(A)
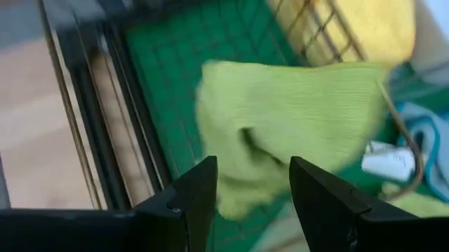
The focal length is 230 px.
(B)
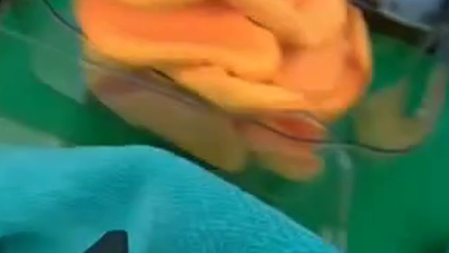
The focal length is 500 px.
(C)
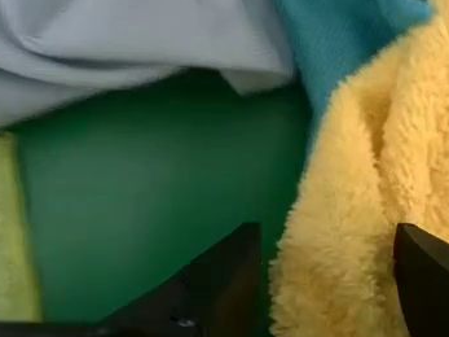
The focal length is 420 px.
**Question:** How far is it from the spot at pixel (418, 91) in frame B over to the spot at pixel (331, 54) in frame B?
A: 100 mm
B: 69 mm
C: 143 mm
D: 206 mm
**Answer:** C

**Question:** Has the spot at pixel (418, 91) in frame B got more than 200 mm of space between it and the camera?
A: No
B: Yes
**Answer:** B

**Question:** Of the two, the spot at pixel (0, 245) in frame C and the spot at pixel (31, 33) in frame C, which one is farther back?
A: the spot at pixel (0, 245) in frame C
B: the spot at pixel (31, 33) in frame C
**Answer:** A

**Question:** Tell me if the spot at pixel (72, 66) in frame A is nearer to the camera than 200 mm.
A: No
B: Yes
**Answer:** A

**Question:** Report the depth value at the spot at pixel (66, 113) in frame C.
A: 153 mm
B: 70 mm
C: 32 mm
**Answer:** A

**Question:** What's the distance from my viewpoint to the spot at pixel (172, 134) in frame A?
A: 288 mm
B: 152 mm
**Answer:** A

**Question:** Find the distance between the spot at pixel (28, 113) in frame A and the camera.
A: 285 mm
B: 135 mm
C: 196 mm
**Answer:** A

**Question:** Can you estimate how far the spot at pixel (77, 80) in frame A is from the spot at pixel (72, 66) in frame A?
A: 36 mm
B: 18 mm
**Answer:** B

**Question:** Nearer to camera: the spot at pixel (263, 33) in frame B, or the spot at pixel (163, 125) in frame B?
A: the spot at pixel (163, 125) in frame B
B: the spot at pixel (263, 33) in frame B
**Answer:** B

